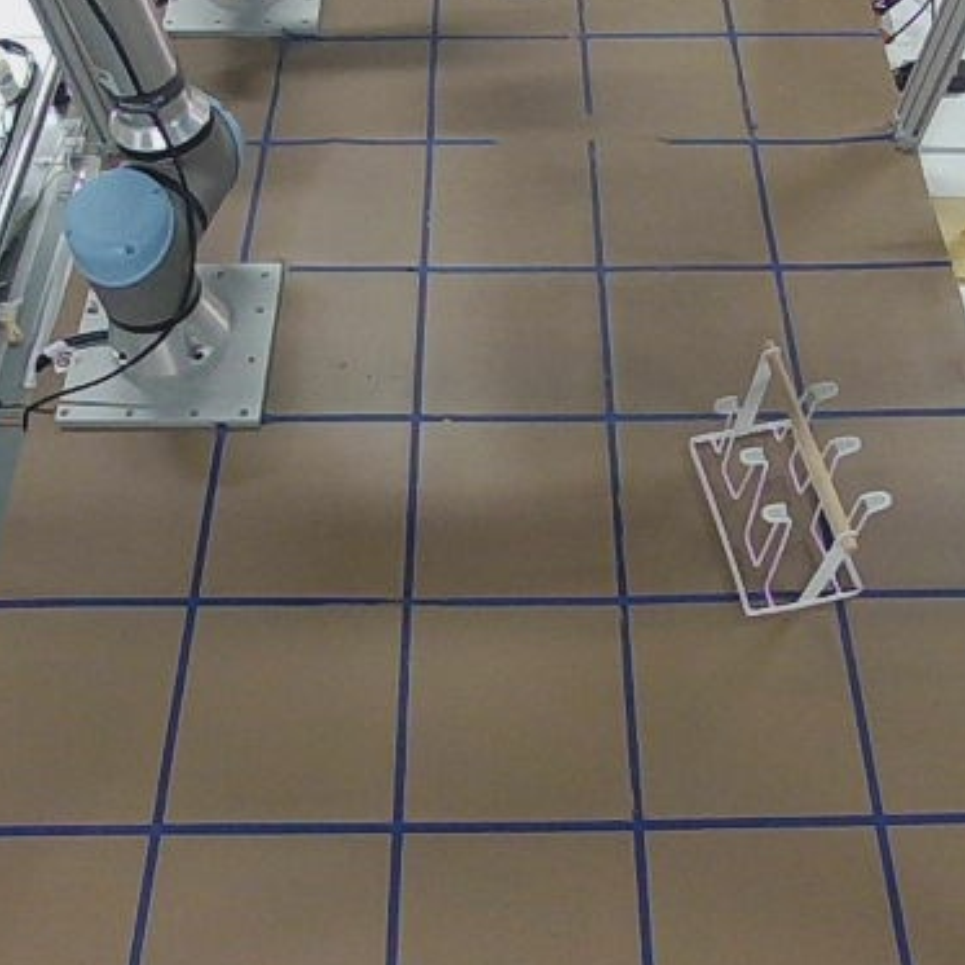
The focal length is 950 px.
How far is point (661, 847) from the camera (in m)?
0.934
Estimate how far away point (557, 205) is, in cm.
135.5
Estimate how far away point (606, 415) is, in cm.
118.3
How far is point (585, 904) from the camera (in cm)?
91.0
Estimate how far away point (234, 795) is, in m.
0.962
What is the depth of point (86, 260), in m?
1.027
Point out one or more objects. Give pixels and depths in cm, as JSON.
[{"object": "white wire cup rack", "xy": [772, 479], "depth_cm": 113.6}]
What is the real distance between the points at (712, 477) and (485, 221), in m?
0.500
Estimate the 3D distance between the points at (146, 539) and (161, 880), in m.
0.372
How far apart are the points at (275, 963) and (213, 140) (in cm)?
86.9
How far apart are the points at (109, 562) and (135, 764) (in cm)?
23.5
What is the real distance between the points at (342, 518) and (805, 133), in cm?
90.1
